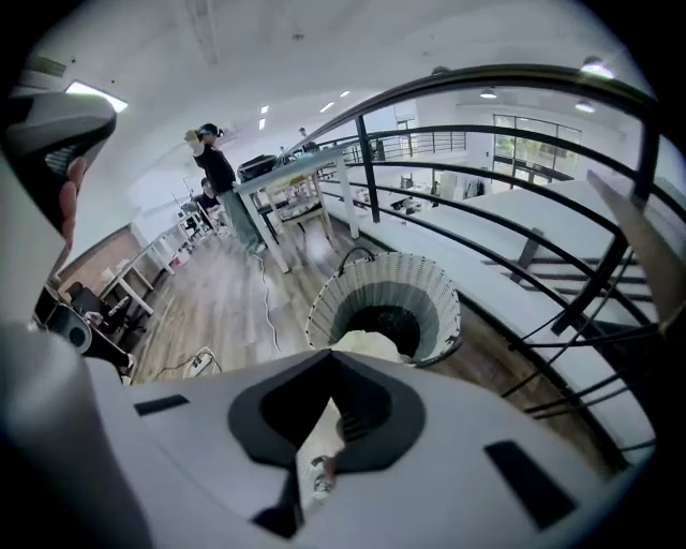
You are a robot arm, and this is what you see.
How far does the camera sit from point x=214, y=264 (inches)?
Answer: 79.3 inches
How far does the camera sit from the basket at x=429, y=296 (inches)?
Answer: 20.7 inches
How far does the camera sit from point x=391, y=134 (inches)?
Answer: 28.7 inches
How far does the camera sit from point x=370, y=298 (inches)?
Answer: 25.4 inches
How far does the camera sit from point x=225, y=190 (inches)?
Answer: 54.6 inches
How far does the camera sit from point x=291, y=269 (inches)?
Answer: 55.2 inches
